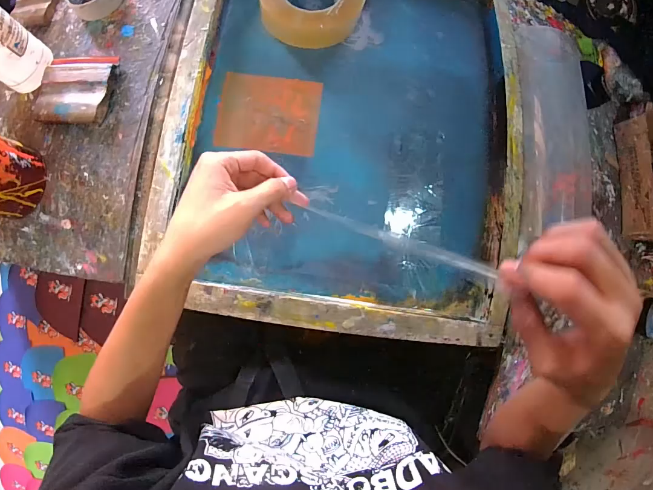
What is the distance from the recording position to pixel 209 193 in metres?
0.286

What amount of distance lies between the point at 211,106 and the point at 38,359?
1072 mm

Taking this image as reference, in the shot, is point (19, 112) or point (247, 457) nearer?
point (247, 457)

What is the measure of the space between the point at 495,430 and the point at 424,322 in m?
0.160

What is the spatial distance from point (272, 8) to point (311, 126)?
6.53 inches

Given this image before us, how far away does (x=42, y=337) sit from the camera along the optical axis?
0.918 m

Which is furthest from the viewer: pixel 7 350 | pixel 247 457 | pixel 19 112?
pixel 7 350

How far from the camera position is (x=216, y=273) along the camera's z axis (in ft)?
1.406

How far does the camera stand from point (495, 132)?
464mm

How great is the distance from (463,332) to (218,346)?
1.015ft

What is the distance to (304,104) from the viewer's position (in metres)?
0.440

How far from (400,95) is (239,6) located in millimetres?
251

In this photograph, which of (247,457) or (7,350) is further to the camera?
(7,350)

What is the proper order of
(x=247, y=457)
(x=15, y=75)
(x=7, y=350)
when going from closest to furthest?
(x=247, y=457) → (x=15, y=75) → (x=7, y=350)

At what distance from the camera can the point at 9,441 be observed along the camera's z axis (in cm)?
86.0

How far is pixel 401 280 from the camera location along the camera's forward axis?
0.455m

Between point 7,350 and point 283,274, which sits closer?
point 283,274

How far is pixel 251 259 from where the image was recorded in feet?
1.419

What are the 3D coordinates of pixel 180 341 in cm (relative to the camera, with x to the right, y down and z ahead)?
(-19.5, 13.2, 46.3)

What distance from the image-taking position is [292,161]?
43.8cm

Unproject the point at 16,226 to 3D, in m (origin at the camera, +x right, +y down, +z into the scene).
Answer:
(-0.430, -0.033, 0.388)

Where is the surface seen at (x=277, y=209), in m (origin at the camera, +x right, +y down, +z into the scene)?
(-0.047, -0.035, 0.353)

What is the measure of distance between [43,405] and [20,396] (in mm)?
114
